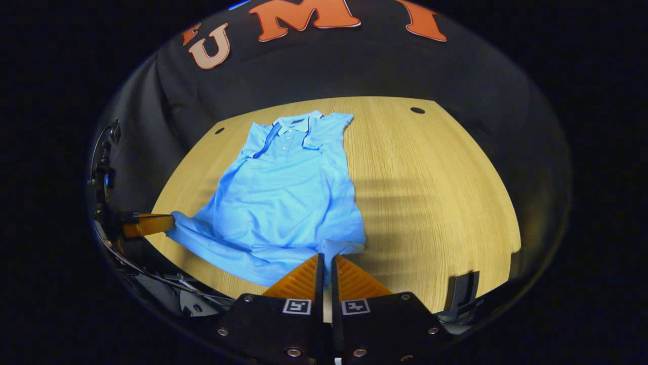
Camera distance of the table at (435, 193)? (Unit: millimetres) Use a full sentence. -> In this image, the depth of the table at (435, 193) is roughly 241 mm.
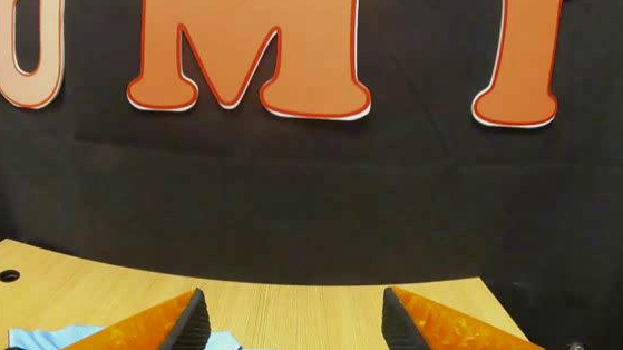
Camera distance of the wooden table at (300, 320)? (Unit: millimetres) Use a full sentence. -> In this image, the depth of the wooden table at (300, 320) is roughly 551 mm.
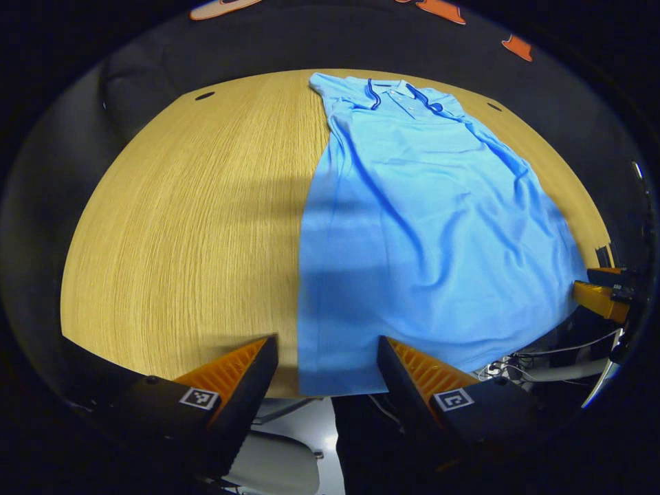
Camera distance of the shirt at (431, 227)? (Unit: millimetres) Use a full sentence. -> In this image, the depth of the shirt at (431, 227) is roughly 181 mm.
